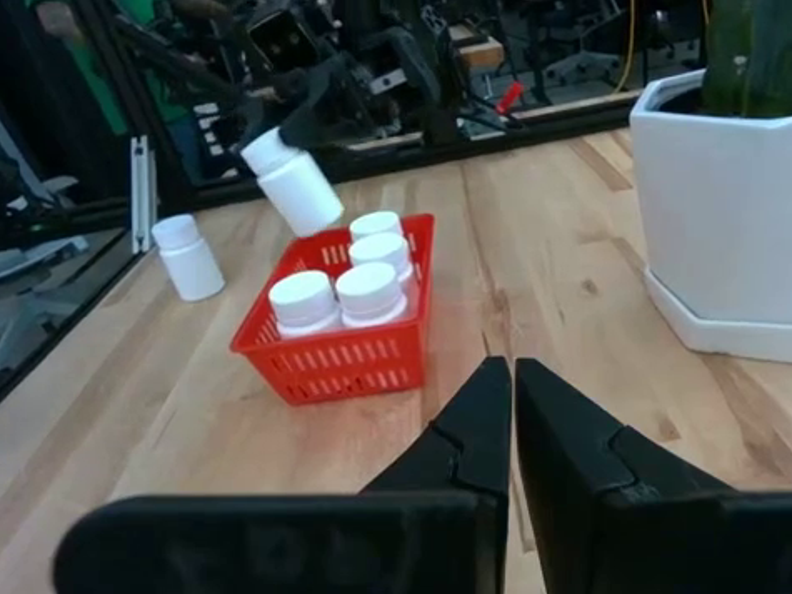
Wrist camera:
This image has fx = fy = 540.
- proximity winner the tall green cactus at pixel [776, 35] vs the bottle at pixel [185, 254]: The tall green cactus
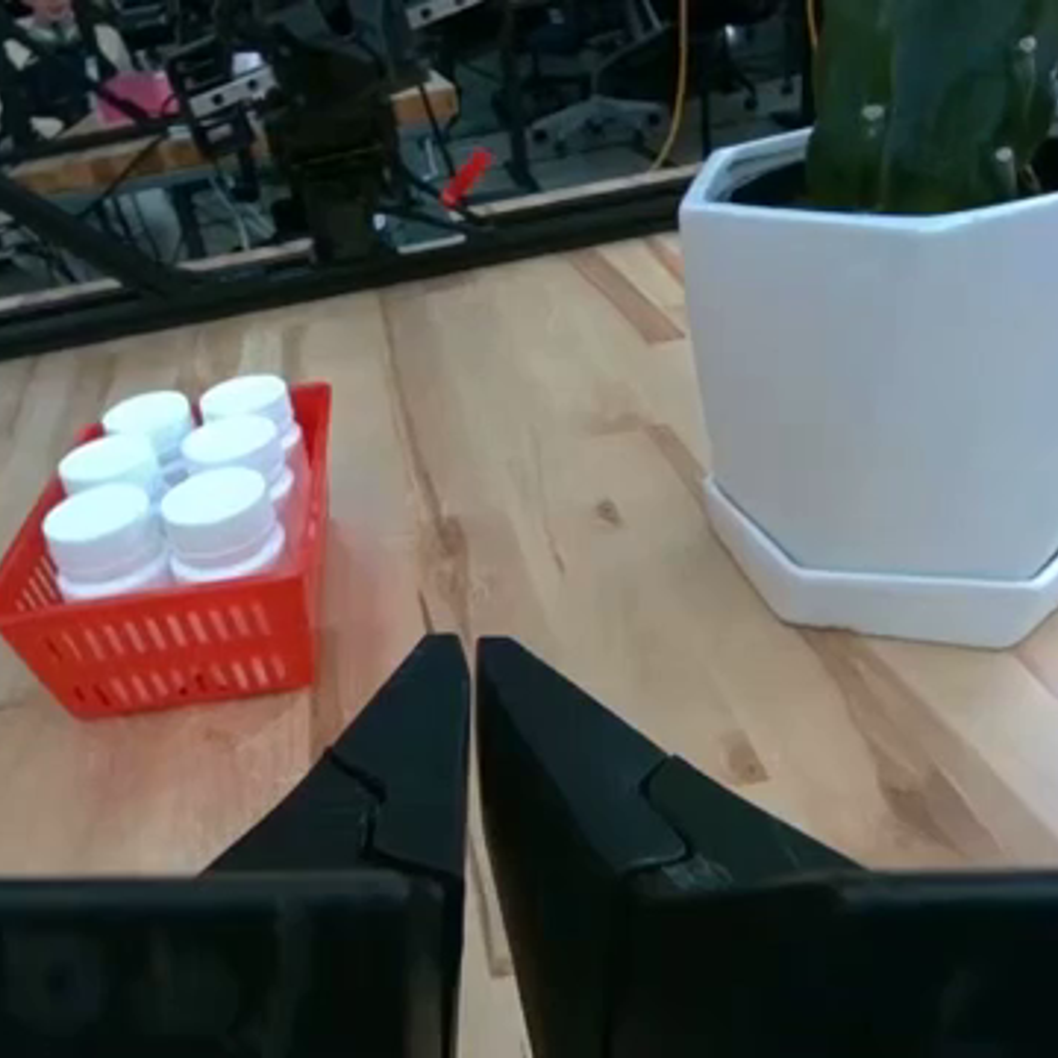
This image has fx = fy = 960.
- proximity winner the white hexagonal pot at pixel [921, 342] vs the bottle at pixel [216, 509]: The white hexagonal pot
